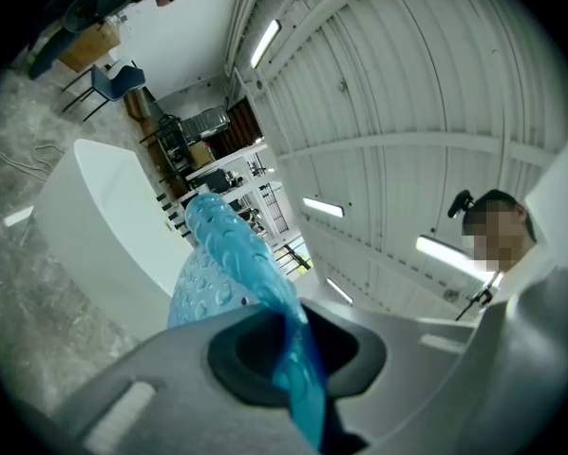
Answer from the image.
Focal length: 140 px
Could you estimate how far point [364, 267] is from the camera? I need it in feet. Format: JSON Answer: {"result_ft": 10.3}
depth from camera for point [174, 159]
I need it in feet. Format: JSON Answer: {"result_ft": 9.5}
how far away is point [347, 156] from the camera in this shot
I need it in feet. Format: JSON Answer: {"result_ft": 6.5}
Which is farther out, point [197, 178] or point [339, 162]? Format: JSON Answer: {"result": "point [197, 178]"}
